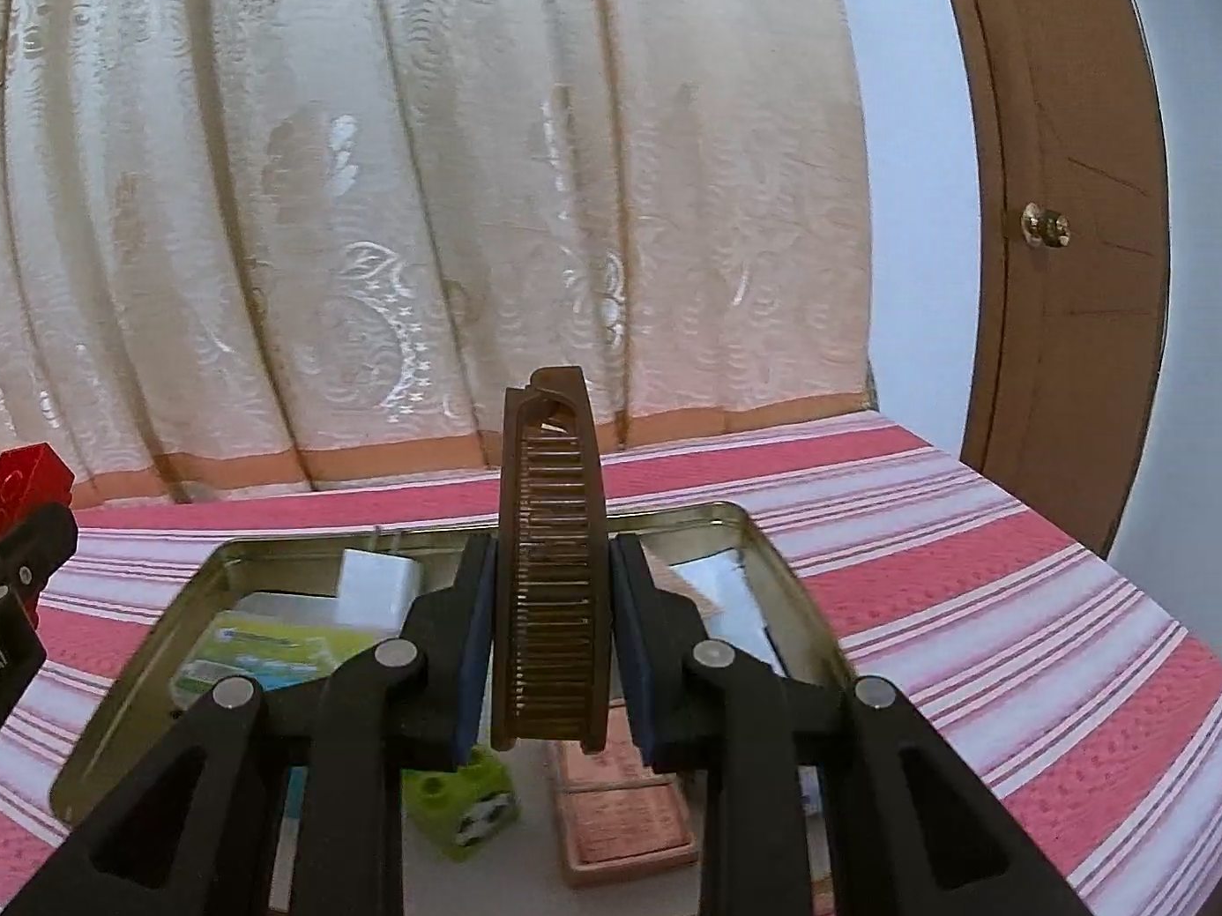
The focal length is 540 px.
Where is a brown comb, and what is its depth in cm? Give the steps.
Location: (554, 568)
Edge pixels: (498, 557), (608, 560)
Size in pixels = sqrt((608 - 498)**2 + (560 - 557)**2) = 110 px
Actual size ~ 2.4 cm
Depth = focal length * actual size / size in pixels = 540 * 2.4 / 110 = 11.8 cm
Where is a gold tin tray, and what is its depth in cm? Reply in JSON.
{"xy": [133, 715], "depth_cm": 15.6}
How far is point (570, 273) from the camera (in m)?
0.391
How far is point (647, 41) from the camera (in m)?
0.311
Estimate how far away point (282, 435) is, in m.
0.414
